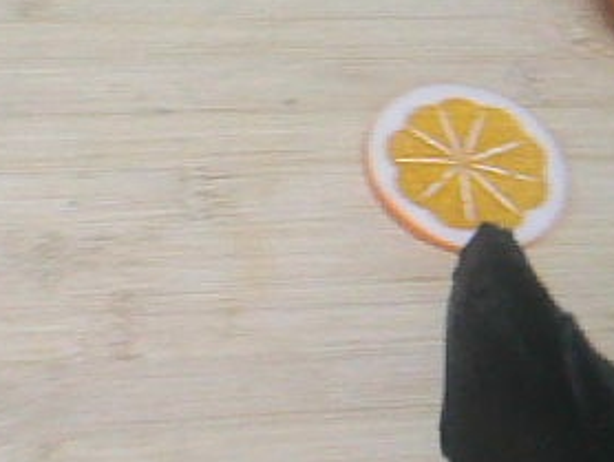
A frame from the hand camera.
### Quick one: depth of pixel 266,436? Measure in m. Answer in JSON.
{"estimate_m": 0.269}

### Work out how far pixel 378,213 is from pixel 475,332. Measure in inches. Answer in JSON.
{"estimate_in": 7.8}

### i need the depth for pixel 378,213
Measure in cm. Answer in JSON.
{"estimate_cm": 31.0}

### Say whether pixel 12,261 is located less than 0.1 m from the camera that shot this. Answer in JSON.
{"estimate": false}

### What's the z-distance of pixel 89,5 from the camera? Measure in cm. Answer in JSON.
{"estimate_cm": 32.8}

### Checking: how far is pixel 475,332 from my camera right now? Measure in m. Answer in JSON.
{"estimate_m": 0.113}

